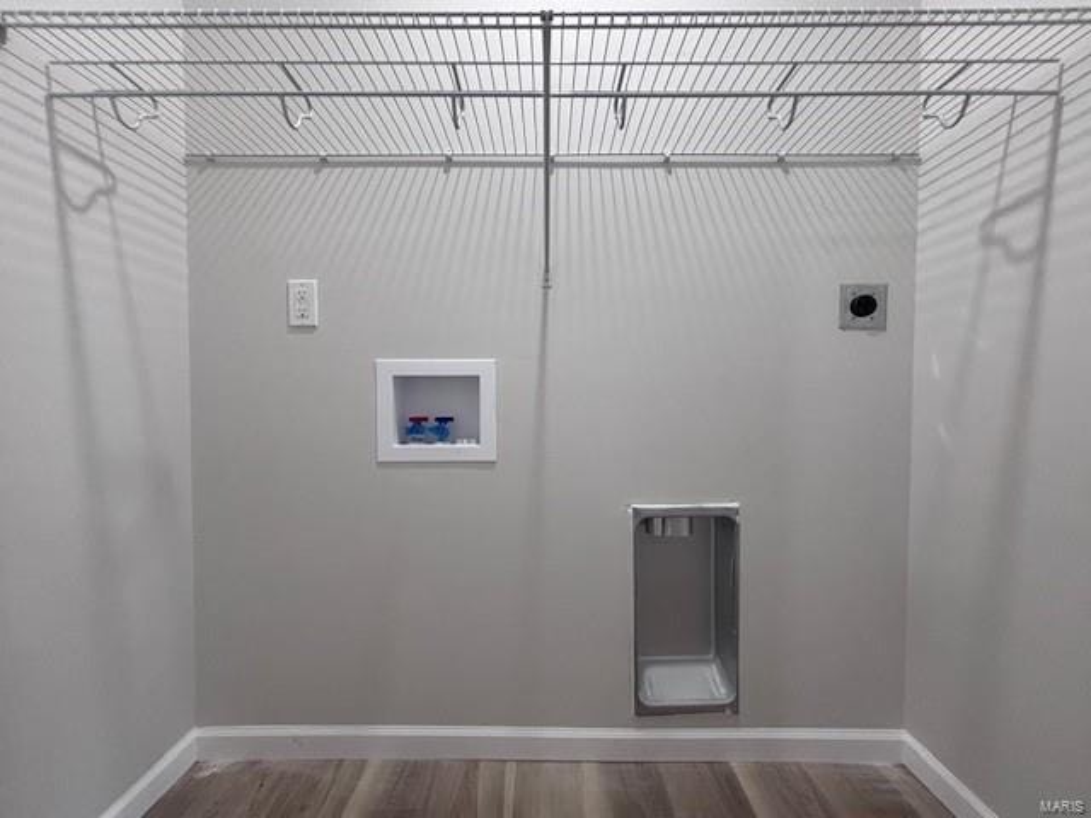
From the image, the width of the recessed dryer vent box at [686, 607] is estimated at 25 cm.
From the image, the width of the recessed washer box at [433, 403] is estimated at 28 cm.
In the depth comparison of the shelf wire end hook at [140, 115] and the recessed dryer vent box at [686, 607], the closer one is the shelf wire end hook.
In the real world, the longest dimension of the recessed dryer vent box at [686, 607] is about 51 cm.
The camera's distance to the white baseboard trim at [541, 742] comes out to 165 cm.
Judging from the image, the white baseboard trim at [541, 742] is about 166 cm long.
